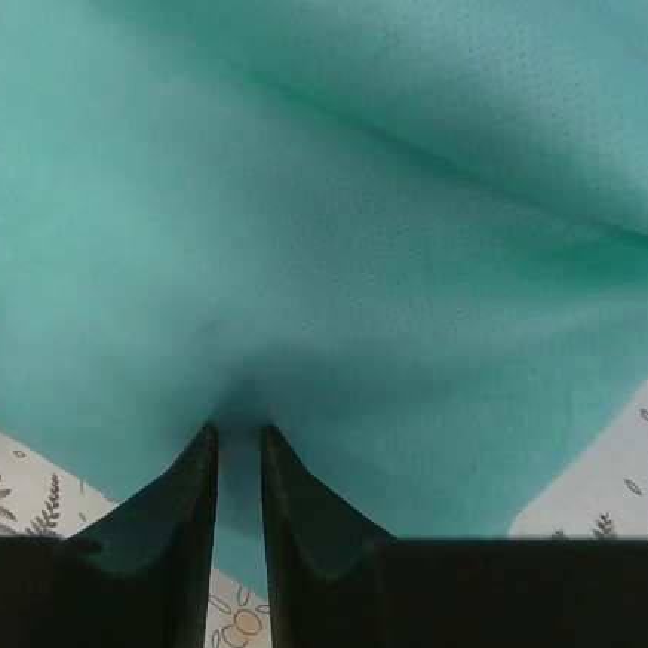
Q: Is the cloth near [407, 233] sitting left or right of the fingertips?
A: Right.
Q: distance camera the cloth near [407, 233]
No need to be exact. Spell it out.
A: Thirteen centimetres.
